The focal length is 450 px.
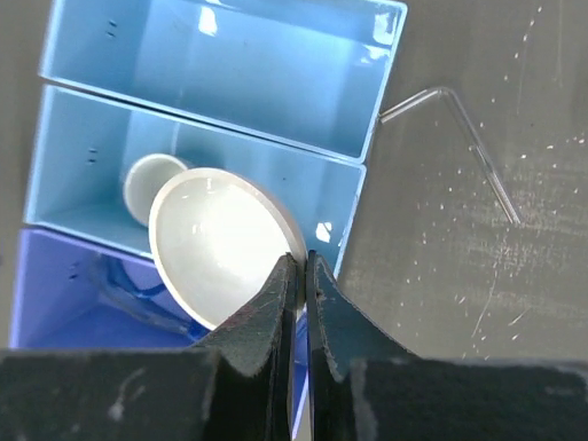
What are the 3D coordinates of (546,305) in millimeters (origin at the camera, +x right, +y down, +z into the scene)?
(155, 52, 269)

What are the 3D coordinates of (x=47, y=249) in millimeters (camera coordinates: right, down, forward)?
(-138, 16, 258)

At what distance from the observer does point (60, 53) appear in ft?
0.748

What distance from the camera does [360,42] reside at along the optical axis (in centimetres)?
26.3

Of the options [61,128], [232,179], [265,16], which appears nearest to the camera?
[232,179]

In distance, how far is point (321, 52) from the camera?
26.9 centimetres

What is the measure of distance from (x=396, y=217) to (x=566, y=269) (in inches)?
4.22

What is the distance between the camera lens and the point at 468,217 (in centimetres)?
27.0

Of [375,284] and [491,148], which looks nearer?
[491,148]

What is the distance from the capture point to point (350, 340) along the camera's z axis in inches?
3.17

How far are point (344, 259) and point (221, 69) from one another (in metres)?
0.145

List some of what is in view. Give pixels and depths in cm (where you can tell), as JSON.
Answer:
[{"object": "smaller white dish", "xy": [156, 181]}, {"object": "bent clear tube", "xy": [490, 172]}, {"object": "white round dish", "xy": [221, 245], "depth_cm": 17.1}]

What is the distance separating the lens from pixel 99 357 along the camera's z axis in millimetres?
35

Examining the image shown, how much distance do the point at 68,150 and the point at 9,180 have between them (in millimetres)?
112

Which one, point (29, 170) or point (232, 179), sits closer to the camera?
point (232, 179)

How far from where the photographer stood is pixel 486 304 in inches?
10.87

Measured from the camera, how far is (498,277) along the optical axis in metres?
0.272

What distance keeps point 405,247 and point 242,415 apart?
0.249m
